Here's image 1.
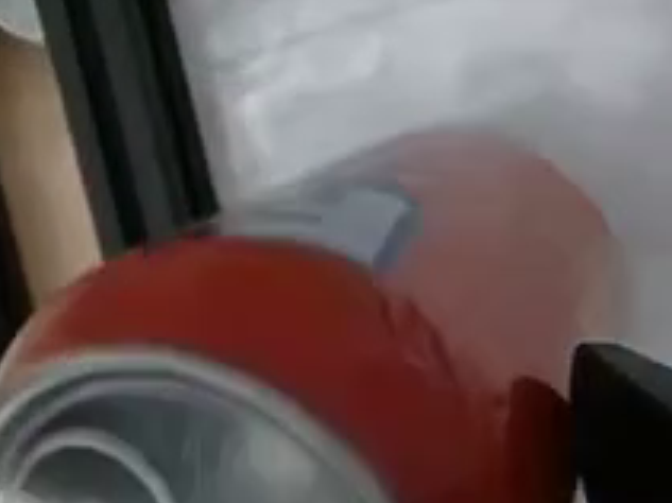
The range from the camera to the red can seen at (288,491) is 9.2 centimeters.
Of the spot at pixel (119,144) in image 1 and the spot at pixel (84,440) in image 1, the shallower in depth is the spot at pixel (84,440) in image 1.
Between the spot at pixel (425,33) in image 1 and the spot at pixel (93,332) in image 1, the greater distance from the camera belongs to the spot at pixel (425,33) in image 1.
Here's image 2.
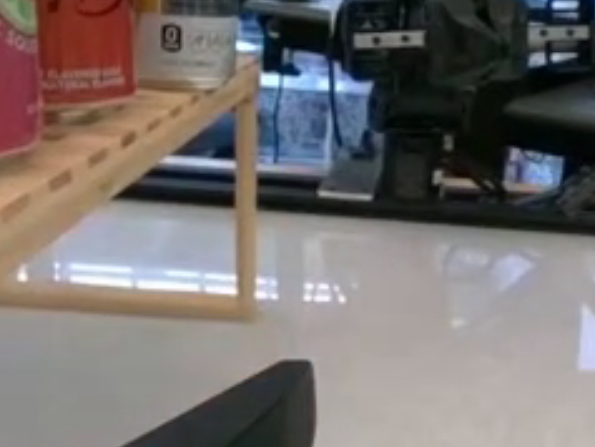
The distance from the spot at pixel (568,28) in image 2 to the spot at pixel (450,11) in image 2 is 9.5 centimeters.
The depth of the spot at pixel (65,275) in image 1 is 23.4 centimeters.
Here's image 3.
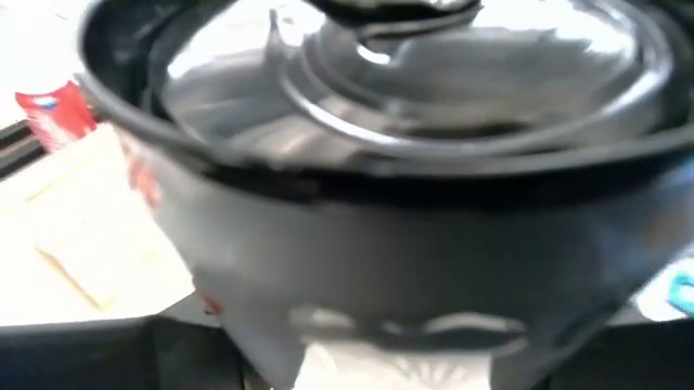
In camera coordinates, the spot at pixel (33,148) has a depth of 49.2 centimeters.
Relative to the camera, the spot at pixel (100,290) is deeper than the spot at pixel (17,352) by 32.8 centimeters.
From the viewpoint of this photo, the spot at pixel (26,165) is 48.4 centimeters away.
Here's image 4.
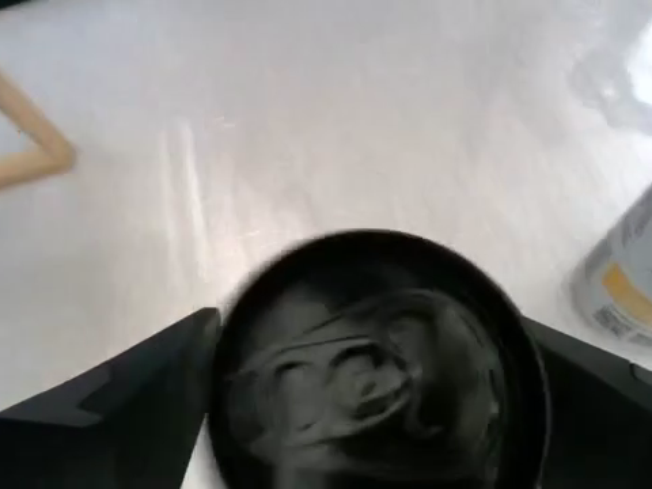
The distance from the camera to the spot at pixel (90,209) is 29.1 centimeters.
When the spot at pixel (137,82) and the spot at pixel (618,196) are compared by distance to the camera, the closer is the spot at pixel (618,196).
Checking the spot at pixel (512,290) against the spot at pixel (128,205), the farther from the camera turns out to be the spot at pixel (128,205).
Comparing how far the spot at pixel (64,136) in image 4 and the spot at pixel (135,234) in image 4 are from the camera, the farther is the spot at pixel (64,136) in image 4.
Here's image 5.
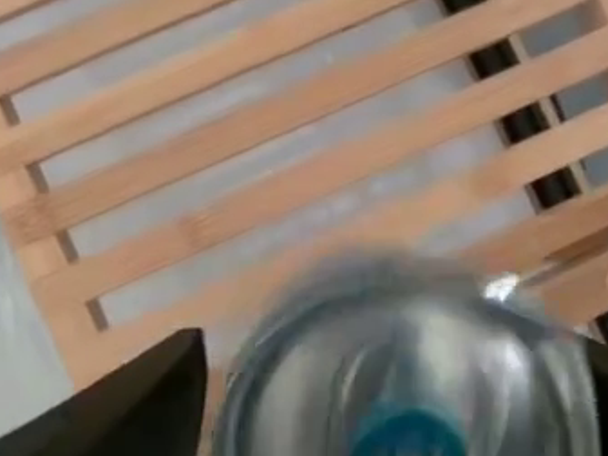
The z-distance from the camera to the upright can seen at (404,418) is 7.9 centimeters.
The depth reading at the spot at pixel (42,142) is 21.5 centimeters.
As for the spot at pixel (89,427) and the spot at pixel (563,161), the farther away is the spot at pixel (563,161).
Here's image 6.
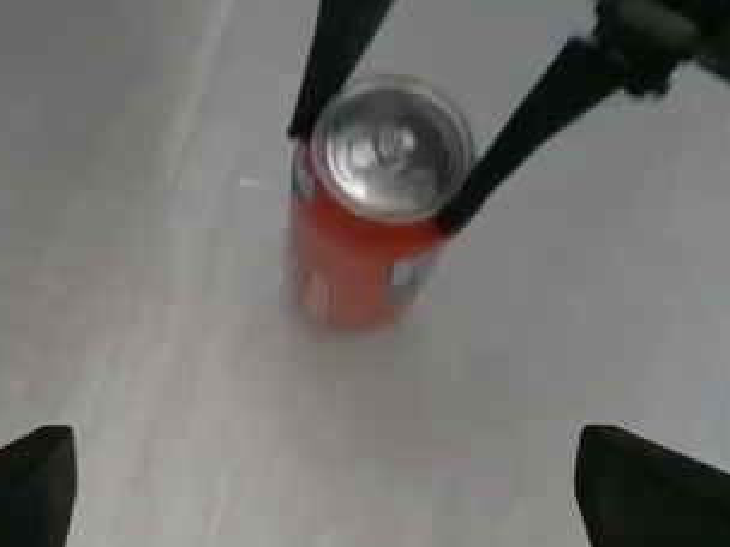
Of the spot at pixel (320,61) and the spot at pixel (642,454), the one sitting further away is the spot at pixel (320,61).
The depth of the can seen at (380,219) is 27.4 centimeters.
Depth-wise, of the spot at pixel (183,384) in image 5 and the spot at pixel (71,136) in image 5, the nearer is the spot at pixel (183,384) in image 5.
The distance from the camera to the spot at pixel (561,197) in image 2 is 74.4 centimeters.
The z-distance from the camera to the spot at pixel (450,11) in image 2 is 54.5 centimeters.
